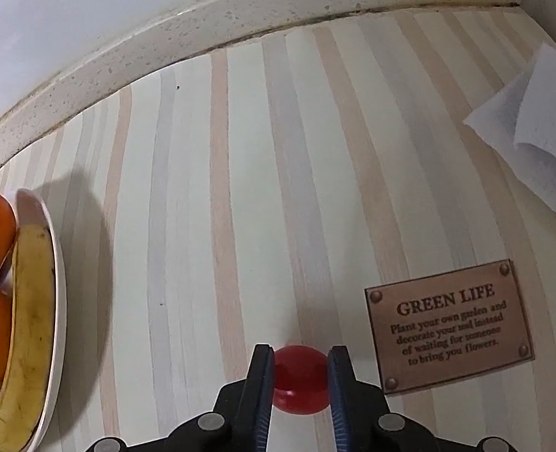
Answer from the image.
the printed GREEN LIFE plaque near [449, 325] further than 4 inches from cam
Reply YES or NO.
YES

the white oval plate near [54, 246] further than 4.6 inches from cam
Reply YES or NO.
YES

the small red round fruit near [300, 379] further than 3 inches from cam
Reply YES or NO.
YES

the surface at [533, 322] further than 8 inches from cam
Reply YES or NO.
NO

